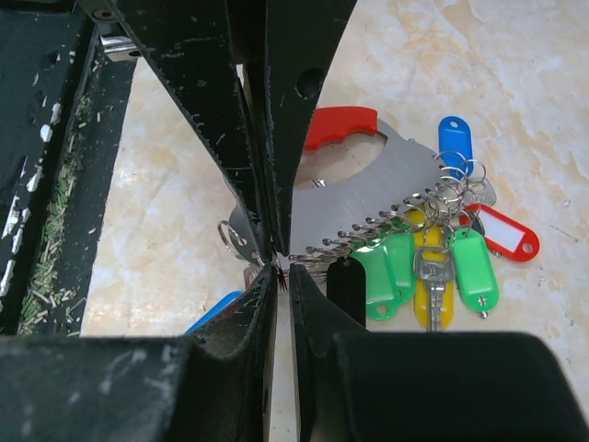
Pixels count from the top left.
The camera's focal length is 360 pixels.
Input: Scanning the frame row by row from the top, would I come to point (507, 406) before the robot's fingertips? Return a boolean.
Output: False
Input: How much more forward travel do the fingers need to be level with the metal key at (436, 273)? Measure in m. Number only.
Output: 0.029
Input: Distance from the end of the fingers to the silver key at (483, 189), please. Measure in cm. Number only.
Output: 15.8
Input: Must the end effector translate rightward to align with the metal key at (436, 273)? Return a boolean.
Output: True
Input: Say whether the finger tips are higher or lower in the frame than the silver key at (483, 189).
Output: Lower
